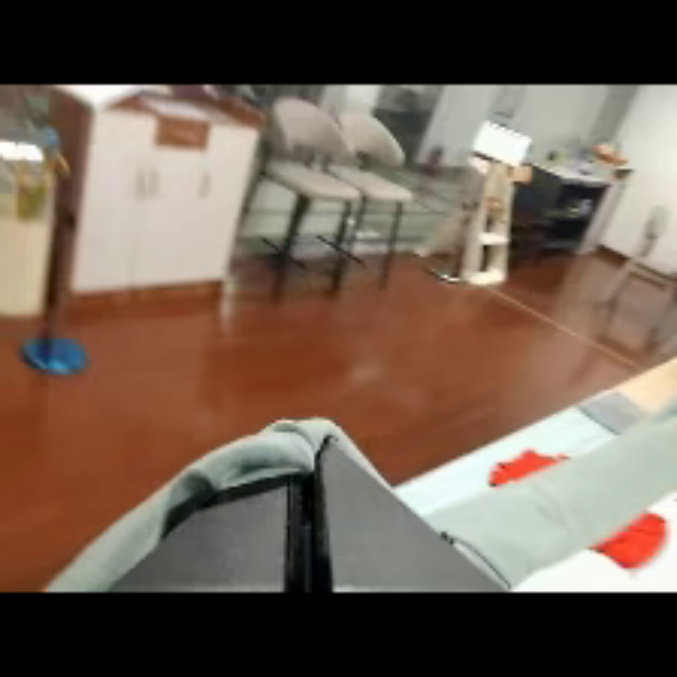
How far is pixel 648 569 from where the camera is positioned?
4.485 feet

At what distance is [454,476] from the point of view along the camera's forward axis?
4.748ft

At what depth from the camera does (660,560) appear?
140.9cm

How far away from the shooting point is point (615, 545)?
1399 millimetres
